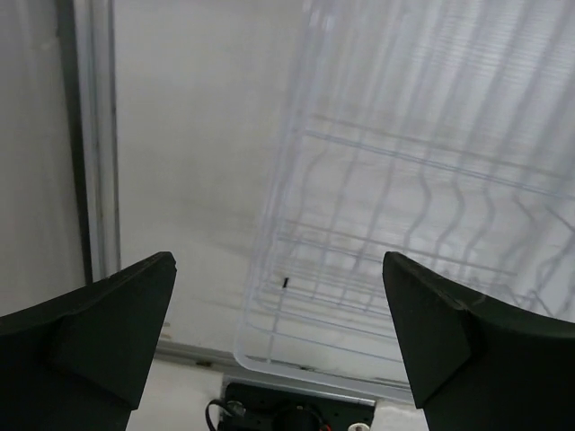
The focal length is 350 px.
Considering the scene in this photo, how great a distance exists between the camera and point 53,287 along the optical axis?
0.418 metres

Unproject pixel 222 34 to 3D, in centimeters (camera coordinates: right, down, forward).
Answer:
(-5.9, -16.3, 30.5)

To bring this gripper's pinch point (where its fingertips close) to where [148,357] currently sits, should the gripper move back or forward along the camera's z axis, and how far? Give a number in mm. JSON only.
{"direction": "back", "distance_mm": 25}

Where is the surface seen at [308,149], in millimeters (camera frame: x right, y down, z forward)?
(18, -68, 340)

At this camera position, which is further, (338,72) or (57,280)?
(57,280)

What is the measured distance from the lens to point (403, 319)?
12.4cm

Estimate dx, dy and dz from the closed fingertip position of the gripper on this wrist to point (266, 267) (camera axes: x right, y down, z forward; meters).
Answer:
(-0.021, 0.036, 0.243)

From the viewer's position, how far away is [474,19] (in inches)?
11.35

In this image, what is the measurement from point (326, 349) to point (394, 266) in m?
0.331

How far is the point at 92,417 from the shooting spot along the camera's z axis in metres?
0.091

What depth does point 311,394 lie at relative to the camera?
464 mm

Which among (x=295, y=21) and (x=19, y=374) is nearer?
(x=19, y=374)

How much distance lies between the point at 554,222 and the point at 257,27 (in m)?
0.343

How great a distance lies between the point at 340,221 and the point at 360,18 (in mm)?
186

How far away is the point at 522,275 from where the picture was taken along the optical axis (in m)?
0.375

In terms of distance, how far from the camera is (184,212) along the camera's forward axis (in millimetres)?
374

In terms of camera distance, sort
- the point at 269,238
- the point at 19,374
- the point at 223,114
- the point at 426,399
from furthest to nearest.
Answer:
the point at 269,238, the point at 223,114, the point at 426,399, the point at 19,374

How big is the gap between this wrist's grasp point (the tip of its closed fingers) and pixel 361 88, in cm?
22.5

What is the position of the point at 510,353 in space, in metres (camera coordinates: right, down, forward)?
(0.040, 0.024, 0.064)

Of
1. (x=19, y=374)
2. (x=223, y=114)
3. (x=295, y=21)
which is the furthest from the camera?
(x=223, y=114)

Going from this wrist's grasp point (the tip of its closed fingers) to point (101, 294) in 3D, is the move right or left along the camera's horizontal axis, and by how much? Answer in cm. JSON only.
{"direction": "left", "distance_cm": 4.6}

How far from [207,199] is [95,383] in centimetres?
28.5

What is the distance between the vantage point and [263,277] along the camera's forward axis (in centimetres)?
39.7

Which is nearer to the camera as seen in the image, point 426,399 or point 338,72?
point 426,399

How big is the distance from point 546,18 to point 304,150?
226mm

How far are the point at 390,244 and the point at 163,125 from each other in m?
0.261

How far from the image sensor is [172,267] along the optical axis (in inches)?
5.95
